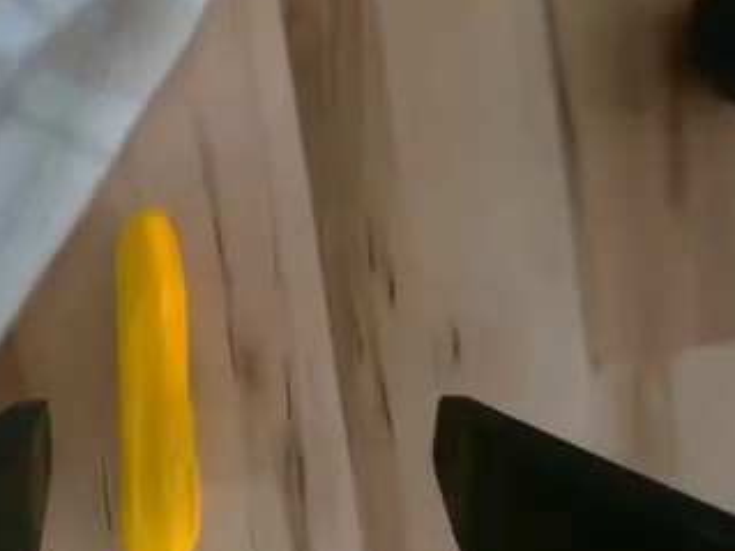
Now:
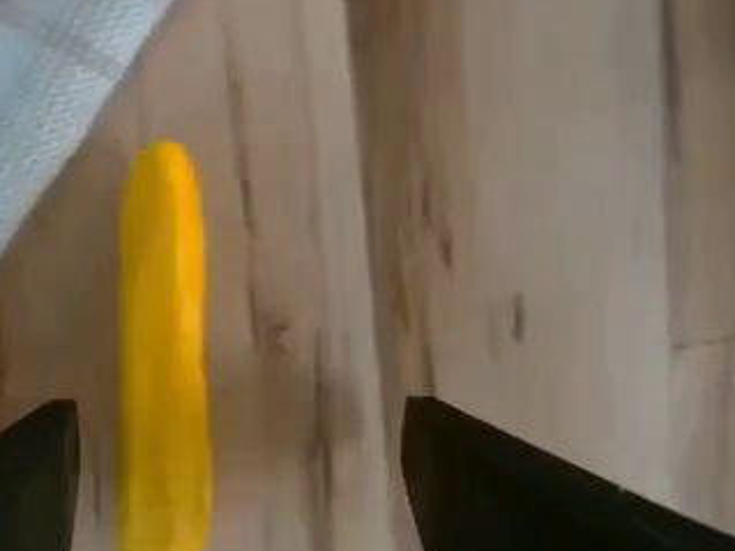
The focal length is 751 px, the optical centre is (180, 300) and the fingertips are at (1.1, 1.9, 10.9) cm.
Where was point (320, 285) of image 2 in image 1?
[287, 324]
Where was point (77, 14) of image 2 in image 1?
[72, 114]
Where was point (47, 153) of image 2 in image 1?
[55, 223]
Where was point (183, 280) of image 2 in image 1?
[167, 318]
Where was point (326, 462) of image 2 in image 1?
[299, 470]
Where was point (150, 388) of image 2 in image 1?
[144, 410]
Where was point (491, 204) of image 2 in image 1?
[427, 250]
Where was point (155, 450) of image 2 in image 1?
[151, 462]
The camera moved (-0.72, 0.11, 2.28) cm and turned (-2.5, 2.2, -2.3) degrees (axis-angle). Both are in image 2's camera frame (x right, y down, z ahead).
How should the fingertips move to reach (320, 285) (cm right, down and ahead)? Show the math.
In image 1: (287, 324)
Lens distortion: small
With the camera's turn undone = (287, 324) rotated by (2.5, -2.2, 2.3) degrees = (257, 295)
Shift in x = 257 - 320 = -63 px
Pixels from centre = 257 - 180 = 77 px
Depth = (focal length * move right - pixels from centre * move ahead) / shift = (751 * (-0.72) - 77 * 2.28) / (-63) = (-540.72 - 175.56) / (-63) = -716.28 / (-63) = 11.4 cm
Right of the camera = (x - centre x) * depth / focal length = (320 - 180) * 11.4 / 751 = 2.1 cm
Down from the camera = (y - centre y) * depth / focal length = (285 - 300) * 11.4 / 751 = -0.2 cm
From the fingertips = (right, down, depth) - fingertips = (2.1, -0.2, 11.4) - (1.1, 1.9, 10.9) = (1.0, -2.1, 0.5) cm
Is that point where the fingertips would close? maybe
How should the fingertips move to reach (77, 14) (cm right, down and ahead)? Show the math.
In image 1: (72, 114)
Lens distortion: small
With the camera's turn undone = (72, 114) rotated by (2.5, -2.2, 2.3) degrees = (49, 73)
Shift in y = 73 - 14 = 59 px
Pixels from centre = 73 - 300 = -227 px
Depth = (focal length * move down - pixels from centre * move ahead) / shift = (751 * 0.11 - (-227) * 2.28) / 59 = (82.61 - (-517.56)) / 59 = 600.17 / 59 = 10.2 cm
Right of the camera = (x - centre x) * depth / focal length = (77 - 180) * 10.2 / 751 = -1.4 cm
Down from the camera = (y - centre y) * depth / focal length = (14 - 300) * 10.2 / 751 = -3.9 cm
From the fingertips = (right, down, depth) - fingertips = (-1.4, -3.9, 10.2) - (1.1, 1.9, 10.9) = (-2.5, -5.8, -0.7) cm
Is that point where the fingertips would close? no
